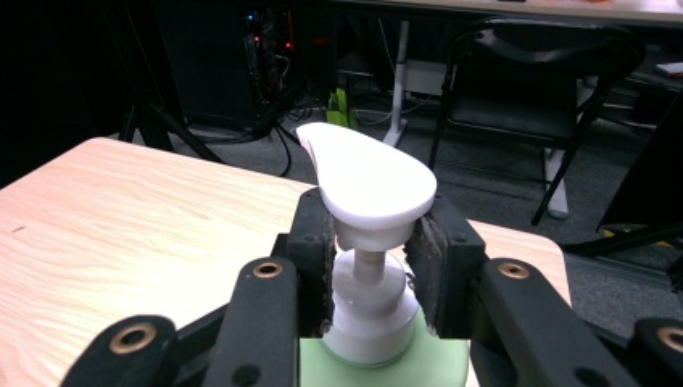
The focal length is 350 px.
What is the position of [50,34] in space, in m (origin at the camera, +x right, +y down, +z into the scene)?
(-1.021, -0.558, 1.224)

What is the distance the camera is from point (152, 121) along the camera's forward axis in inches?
60.22

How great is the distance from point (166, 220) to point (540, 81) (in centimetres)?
122.9

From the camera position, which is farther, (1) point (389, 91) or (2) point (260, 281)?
(1) point (389, 91)

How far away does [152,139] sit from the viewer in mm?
1577

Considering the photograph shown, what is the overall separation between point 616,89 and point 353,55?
54.80 inches

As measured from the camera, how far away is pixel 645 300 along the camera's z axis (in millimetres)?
1079

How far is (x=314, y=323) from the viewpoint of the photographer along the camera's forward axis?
3.13 inches

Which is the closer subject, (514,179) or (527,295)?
(527,295)

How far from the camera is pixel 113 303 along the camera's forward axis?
0.384 metres

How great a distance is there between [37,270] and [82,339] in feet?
0.447

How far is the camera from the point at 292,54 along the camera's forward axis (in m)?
1.960

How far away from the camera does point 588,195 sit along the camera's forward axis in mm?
1434

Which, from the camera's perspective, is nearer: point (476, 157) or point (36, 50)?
point (36, 50)

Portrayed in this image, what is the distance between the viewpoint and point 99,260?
43.1 centimetres

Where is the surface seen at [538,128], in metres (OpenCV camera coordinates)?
(0.610, -0.200, 1.073)

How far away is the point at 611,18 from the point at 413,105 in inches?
43.34
